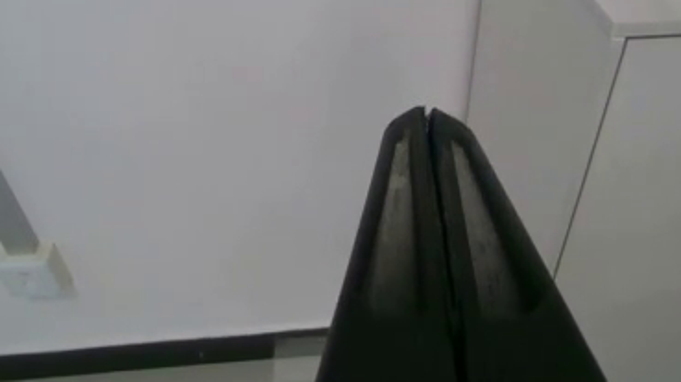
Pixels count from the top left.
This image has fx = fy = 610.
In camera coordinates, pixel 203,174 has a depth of 0.70 m.
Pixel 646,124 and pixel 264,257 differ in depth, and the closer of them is pixel 646,124.
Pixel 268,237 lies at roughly 0.78 m from the camera.
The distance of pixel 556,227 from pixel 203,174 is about 0.42 m.
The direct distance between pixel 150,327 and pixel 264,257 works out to 0.22 m.
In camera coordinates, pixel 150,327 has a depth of 0.89 m.
